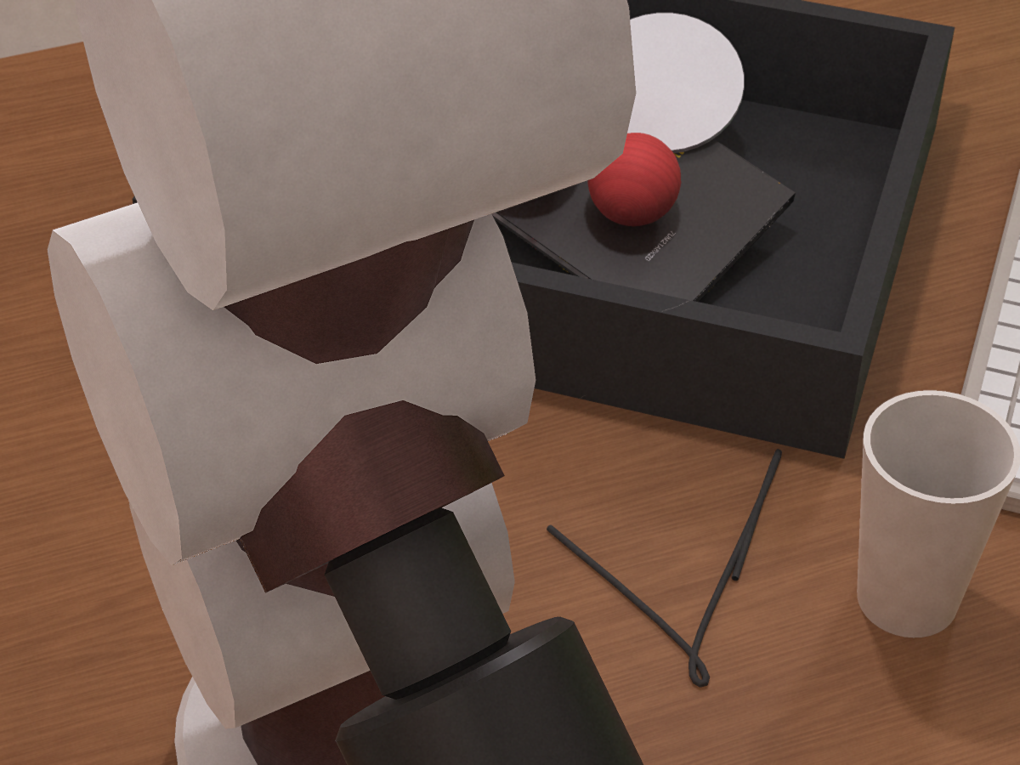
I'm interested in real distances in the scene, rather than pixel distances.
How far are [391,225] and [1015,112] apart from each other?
80.6cm

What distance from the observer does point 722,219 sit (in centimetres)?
109.9

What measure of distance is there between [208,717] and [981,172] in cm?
60.3

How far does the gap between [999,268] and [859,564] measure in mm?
256

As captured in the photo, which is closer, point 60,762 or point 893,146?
point 60,762

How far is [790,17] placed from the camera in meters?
1.176

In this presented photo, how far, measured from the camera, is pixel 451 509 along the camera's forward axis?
73.4cm

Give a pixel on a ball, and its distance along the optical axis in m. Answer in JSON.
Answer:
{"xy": [637, 182], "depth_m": 1.055}

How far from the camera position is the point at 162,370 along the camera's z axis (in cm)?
54.7

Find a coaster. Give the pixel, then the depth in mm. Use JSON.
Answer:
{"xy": [682, 80], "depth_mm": 1134}

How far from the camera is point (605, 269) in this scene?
3.549 ft

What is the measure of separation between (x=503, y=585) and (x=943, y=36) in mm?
558

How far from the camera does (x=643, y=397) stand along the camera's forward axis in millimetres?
1026

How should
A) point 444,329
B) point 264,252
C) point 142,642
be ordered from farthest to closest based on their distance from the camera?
1. point 142,642
2. point 444,329
3. point 264,252

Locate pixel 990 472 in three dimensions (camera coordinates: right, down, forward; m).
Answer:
(0.223, 0.042, 0.892)

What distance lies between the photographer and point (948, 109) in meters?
1.226

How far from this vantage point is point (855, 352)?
95.9 centimetres

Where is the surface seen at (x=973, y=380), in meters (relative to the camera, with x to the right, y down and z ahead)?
(0.248, -0.001, 1.032)

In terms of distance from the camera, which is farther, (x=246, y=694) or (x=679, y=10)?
(x=679, y=10)
